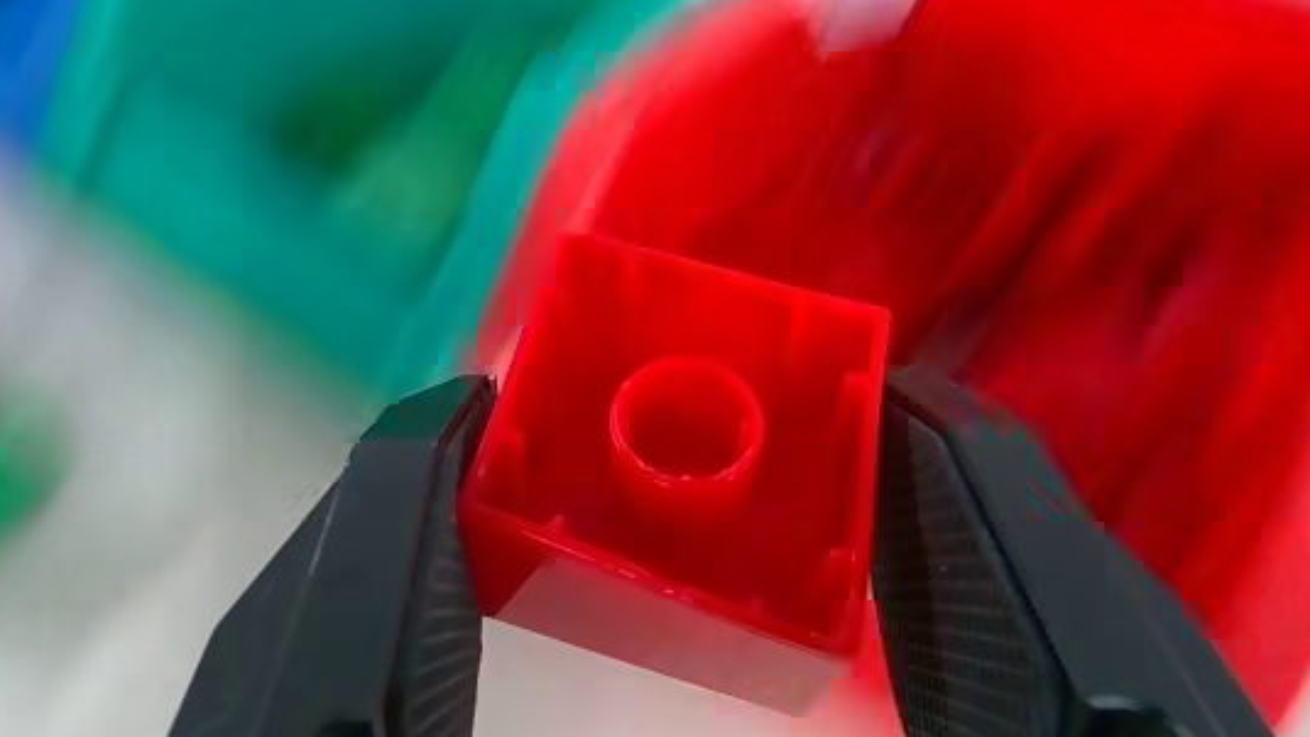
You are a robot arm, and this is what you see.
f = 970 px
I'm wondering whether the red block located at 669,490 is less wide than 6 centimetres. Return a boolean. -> True
